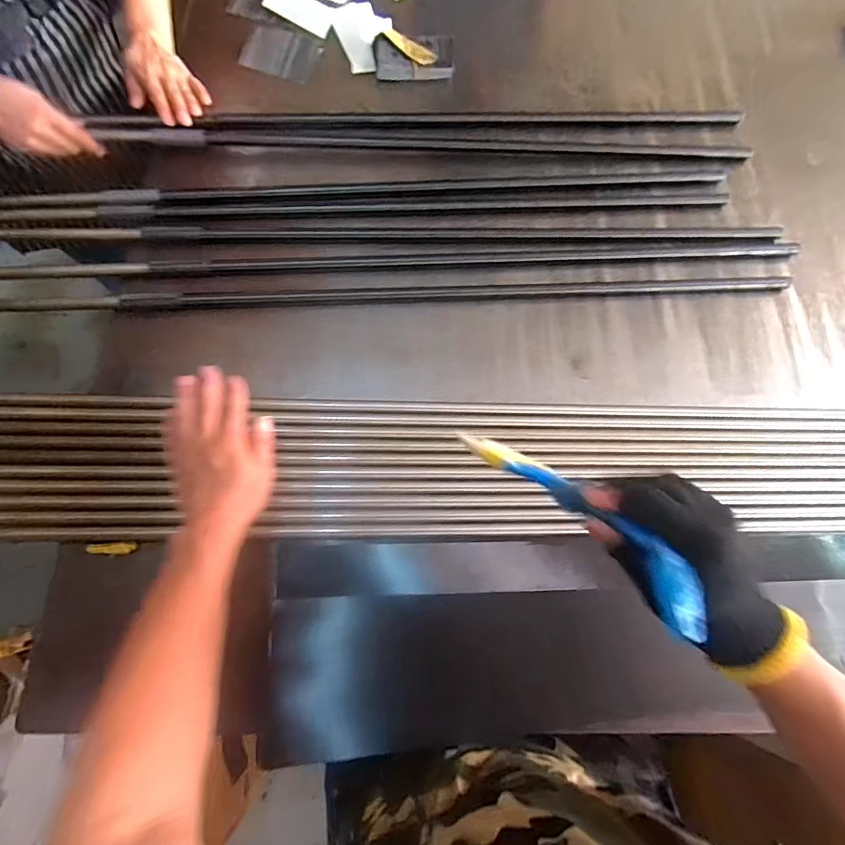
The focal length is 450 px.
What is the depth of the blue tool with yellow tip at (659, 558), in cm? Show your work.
Opposite edges: (470, 436), (703, 645)
Actual span ≈ 24.4 cm
Apparent span = sqrt((703 - 470)^2 + (645 - 436)^2) = 313 px
Distance = focal length * actual span / apparent span = 450 * 24.4 / 313 = 35.1 cm
